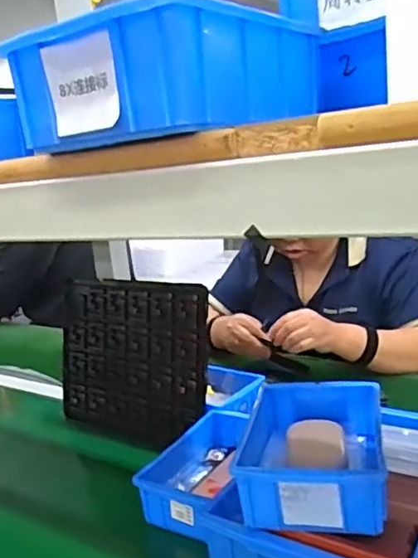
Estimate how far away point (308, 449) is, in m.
0.57
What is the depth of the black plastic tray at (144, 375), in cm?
92.8
